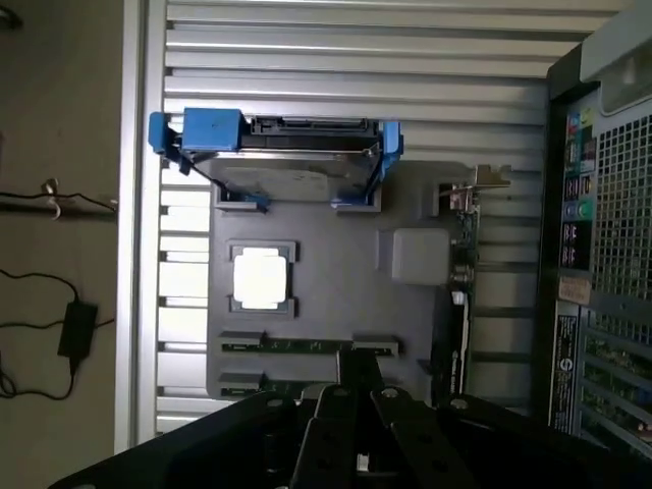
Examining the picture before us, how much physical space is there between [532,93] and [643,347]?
0.218 metres

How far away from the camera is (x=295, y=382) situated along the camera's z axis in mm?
340

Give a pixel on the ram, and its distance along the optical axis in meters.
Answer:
(295, 345), 0.337 meters

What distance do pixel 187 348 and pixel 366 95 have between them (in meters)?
0.271

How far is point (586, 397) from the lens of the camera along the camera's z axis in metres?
0.311

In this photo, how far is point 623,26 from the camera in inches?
9.47

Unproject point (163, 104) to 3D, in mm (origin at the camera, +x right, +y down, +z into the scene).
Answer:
(-142, -128, 351)

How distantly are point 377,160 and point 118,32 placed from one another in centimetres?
138.2

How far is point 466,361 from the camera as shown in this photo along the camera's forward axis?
10.37 inches

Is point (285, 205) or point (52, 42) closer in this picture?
point (285, 205)

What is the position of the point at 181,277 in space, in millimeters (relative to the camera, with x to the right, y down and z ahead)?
(-125, 25, 350)

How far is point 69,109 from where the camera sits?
124.3 cm

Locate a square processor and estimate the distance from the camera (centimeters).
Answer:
[261, 278], 32.6 centimeters

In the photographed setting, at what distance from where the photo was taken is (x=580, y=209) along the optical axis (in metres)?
0.299

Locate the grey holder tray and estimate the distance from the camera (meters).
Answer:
(336,295), 0.339 meters

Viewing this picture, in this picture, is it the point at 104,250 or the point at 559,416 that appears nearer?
the point at 559,416

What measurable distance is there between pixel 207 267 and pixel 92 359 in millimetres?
1118

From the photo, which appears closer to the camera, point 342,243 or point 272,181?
point 272,181

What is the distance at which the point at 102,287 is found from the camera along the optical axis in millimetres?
1214

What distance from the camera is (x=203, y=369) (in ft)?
1.149
